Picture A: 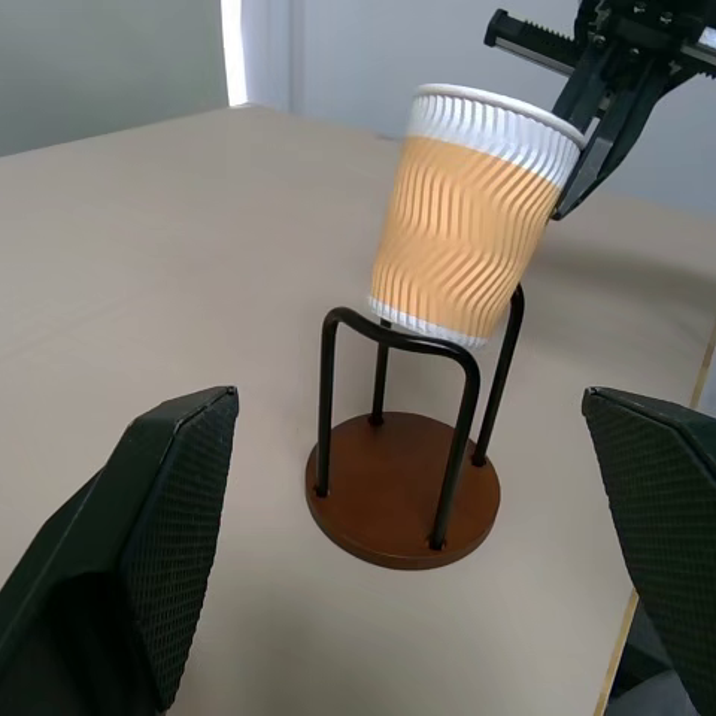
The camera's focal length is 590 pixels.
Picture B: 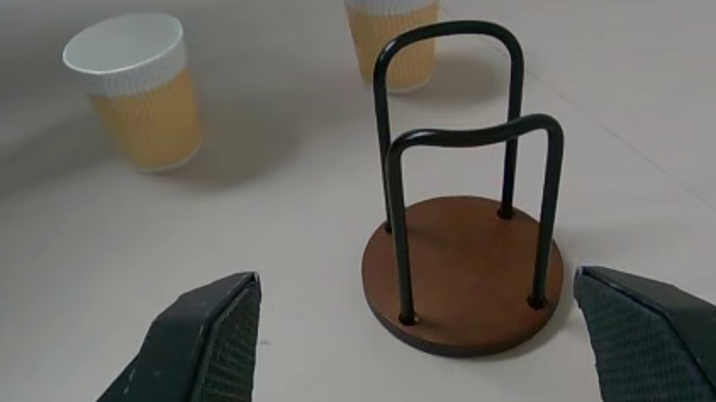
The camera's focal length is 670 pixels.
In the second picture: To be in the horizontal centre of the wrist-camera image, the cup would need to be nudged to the right.
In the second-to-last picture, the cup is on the right.
